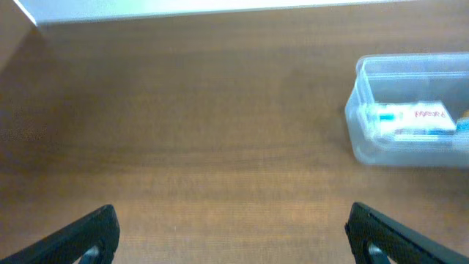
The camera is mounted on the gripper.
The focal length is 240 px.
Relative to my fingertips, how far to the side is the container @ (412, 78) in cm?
Right: 26.9cm.

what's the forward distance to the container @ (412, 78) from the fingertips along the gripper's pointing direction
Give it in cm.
28.7cm.

